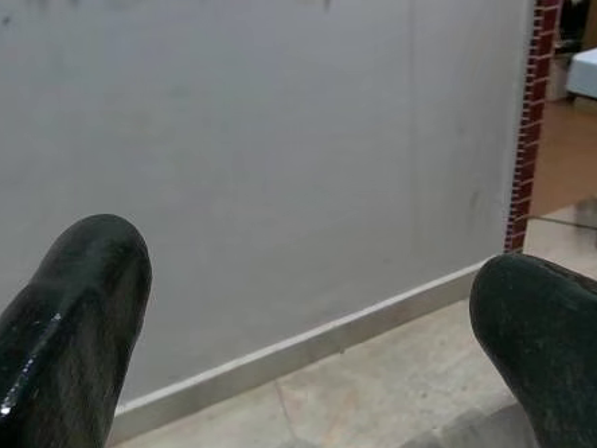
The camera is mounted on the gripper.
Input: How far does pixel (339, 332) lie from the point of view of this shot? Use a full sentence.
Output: The estimated depth of pixel (339, 332) from the camera is 1.29 meters.
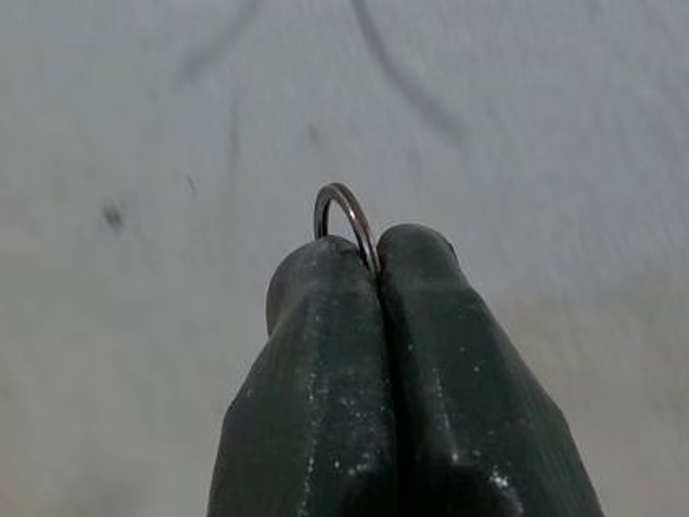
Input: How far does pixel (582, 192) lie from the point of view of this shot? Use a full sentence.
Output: The estimated depth of pixel (582, 192) from the camera is 0.15 meters.
